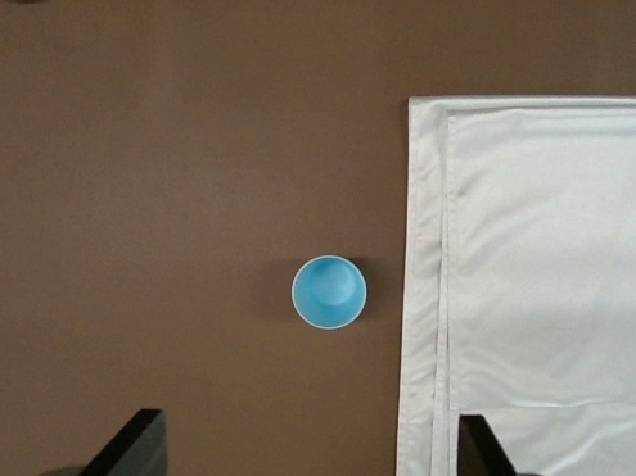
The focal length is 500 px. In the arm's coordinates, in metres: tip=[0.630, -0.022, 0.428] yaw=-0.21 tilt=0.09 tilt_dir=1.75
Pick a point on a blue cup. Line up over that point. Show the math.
Blue cup: pixel (328, 288)
Going straight down, the gripper lands at: (349, 299)
Gap right in the image ~ -0.024 m
Gap up in the image ~ 0.013 m
Image right, in the arm's axes = (cos(yaw), sin(yaw)) = (cos(-0.21), sin(-0.21)) = (0.978, -0.208)
Image up, in the arm's axes = (-sin(yaw), cos(yaw)) = (0.208, 0.978)
Move = gap right * image right + gap up * image up = -0.024 * (0.978, -0.208) + 0.013 * (0.208, 0.978) = (-0.021, 0.018) m
Target = tip + move = (0.630, -0.022) + (-0.021, 0.018) = (0.609, -0.004) m
Distance to move = sqrt((-0.021)**2 + 0.018**2) = 0.028 m
Lined up already (within 0.02 m)? 0.028 >= 0.02, so no
